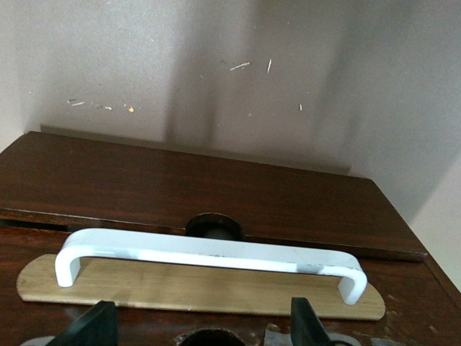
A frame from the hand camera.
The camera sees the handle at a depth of 0.145 m.
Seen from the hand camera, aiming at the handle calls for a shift up.
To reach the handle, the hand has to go left.
